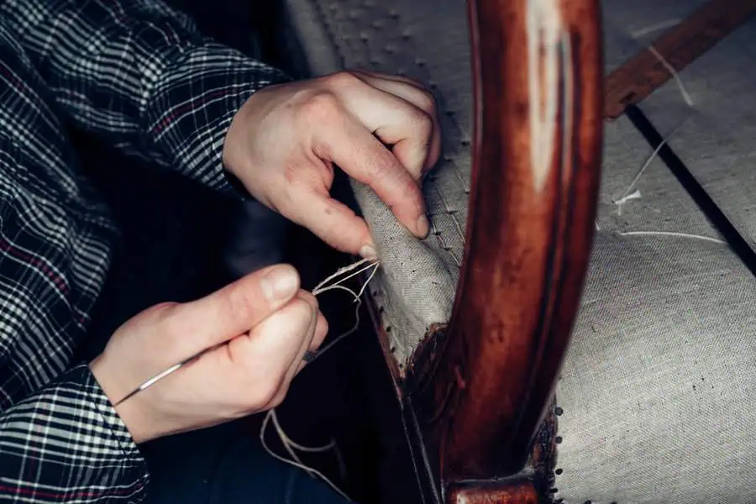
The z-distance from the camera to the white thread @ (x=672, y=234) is 54.0 centimeters.
